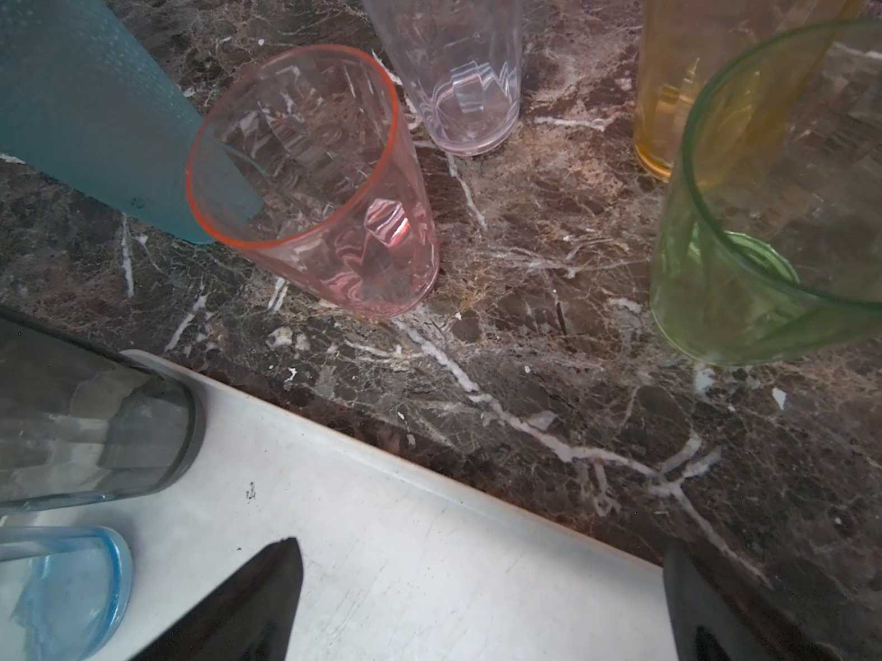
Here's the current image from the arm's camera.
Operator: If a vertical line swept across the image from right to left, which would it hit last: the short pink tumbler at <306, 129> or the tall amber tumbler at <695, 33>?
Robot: the short pink tumbler
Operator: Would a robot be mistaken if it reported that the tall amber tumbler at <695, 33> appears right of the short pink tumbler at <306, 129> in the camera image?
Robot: no
